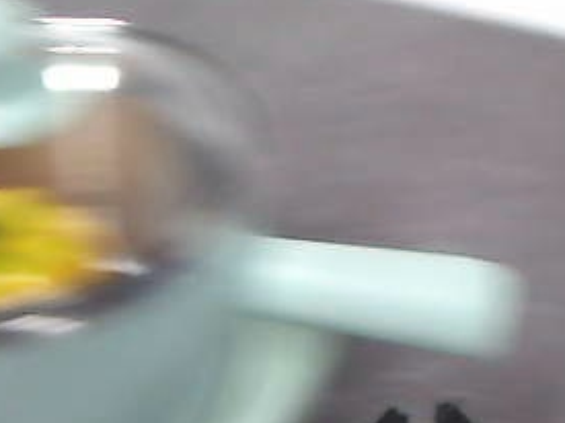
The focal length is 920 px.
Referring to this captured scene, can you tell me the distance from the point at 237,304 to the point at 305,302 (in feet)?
0.068

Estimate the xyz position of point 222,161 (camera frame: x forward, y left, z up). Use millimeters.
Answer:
(305, 19, 16)

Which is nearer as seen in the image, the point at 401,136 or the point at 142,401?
the point at 142,401

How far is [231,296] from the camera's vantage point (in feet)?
0.932

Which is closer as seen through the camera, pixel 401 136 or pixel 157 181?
pixel 157 181

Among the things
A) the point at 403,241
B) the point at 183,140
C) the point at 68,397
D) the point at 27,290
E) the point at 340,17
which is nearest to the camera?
the point at 68,397

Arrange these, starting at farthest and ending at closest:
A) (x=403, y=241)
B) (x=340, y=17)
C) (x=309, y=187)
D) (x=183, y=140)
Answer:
(x=340, y=17), (x=309, y=187), (x=403, y=241), (x=183, y=140)

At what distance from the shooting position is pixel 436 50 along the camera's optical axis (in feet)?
2.168

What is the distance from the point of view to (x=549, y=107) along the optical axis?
0.601 meters

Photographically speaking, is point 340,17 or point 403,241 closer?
point 403,241

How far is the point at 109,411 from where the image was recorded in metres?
0.267

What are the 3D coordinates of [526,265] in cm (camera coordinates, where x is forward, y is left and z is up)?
(47.3, -12.7, -2.9)

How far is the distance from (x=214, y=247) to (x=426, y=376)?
17.9cm

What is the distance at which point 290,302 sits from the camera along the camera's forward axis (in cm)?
29.2

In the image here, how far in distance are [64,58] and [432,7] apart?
1.446 ft

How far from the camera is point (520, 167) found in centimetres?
54.5

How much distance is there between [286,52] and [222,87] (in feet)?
1.122

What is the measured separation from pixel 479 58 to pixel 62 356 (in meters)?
0.477

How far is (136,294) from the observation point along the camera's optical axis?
0.809ft

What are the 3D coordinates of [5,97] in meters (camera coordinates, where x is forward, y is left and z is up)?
(0.273, 0.076, 0.032)

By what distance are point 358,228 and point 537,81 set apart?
0.705 ft

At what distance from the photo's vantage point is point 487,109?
597 mm

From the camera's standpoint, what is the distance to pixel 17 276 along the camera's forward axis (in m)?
0.305
